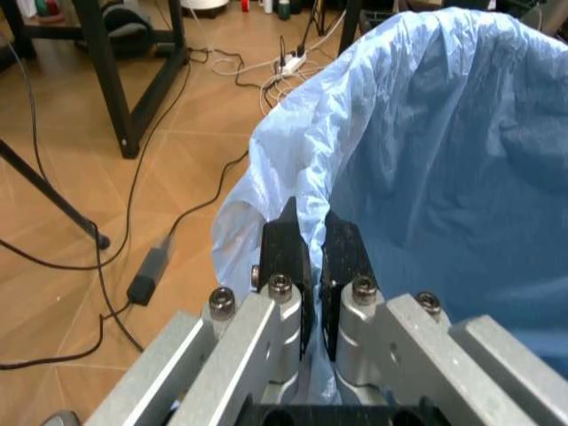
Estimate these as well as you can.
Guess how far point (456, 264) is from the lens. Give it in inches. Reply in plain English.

7.9 in, roughly.

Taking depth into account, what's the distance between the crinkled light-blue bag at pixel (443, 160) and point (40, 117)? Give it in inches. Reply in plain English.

~64.2 in

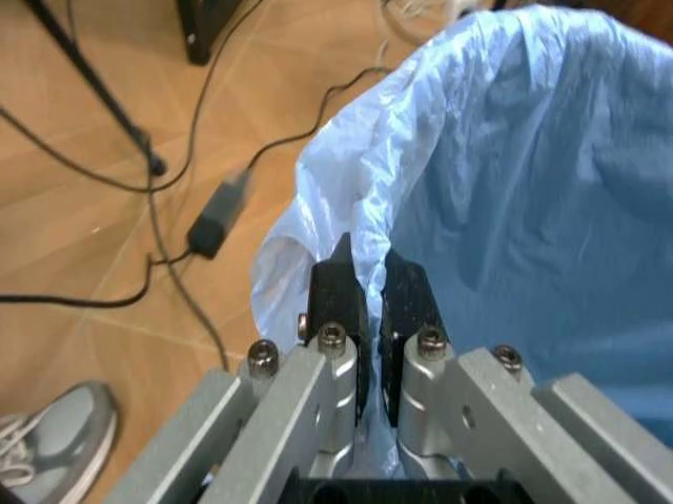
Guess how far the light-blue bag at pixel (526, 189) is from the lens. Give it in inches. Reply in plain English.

6.9 in, roughly.

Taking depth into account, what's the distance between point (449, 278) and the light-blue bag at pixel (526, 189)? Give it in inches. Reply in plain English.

~2.3 in

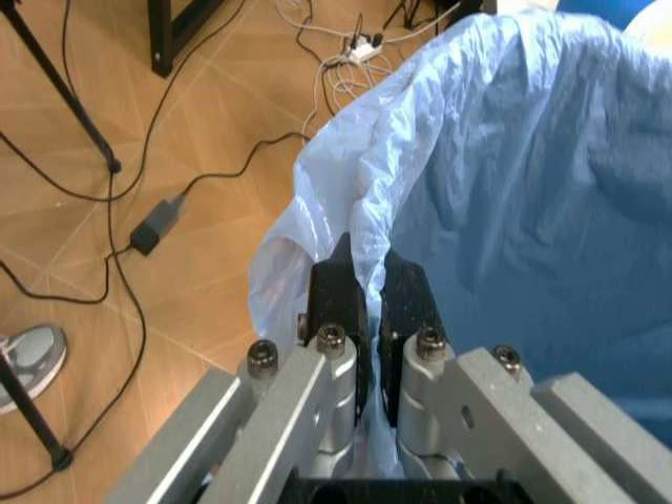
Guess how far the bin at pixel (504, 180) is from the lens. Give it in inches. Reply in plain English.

6.8 in, roughly.

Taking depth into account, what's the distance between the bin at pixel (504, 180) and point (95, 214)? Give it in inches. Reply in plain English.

~40.7 in

